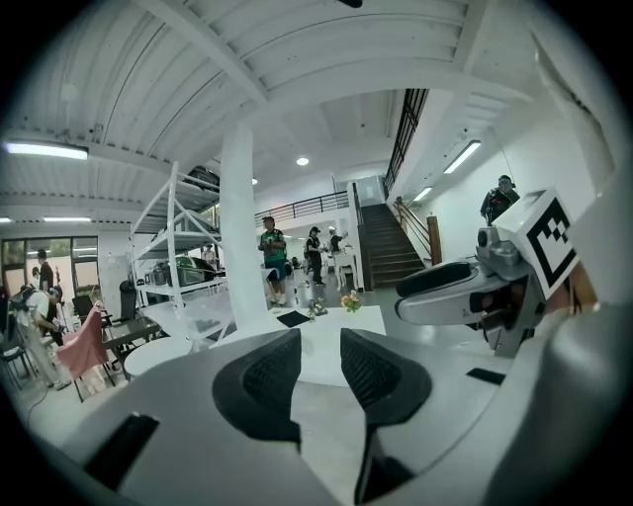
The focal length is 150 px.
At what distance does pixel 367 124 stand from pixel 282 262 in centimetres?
547.9

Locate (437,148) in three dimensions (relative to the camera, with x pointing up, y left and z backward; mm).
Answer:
(1965, -2180, -1969)

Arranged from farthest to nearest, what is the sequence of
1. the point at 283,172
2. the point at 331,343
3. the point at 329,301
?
the point at 283,172 → the point at 329,301 → the point at 331,343

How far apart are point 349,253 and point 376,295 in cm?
100.0

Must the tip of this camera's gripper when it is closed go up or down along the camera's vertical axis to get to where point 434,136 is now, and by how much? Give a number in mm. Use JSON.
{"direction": "up", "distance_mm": 1945}

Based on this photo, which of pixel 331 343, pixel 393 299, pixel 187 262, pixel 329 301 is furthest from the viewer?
pixel 329 301

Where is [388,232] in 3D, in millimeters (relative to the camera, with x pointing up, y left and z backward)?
(644, -1958, -3985)

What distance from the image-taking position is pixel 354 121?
3989 millimetres

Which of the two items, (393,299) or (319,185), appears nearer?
(393,299)

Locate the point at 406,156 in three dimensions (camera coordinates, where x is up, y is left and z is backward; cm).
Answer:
(221.0, -196.5, -270.4)

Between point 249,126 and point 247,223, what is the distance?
1.158 m

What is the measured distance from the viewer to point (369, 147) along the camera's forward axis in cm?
497.7

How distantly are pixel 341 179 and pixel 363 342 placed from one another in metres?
6.505

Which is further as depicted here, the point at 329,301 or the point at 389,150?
the point at 389,150

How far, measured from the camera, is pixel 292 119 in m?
3.712

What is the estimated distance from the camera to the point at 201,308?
110.6 centimetres

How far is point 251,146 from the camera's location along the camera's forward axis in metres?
1.325

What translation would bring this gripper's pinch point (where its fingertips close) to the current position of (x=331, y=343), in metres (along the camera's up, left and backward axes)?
(-0.326, -0.048, -0.481)

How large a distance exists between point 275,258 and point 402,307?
2.515 m

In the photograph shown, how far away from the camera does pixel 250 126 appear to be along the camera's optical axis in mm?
1292

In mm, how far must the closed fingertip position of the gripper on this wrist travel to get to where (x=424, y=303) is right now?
89

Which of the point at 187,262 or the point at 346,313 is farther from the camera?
the point at 187,262

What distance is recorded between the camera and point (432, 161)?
2.409m

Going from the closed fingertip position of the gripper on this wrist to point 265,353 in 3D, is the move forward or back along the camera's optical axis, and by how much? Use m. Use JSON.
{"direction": "back", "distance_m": 0.040}

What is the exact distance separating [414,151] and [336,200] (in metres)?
3.585

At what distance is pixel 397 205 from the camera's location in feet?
14.179

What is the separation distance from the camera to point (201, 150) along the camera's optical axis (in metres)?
1.533
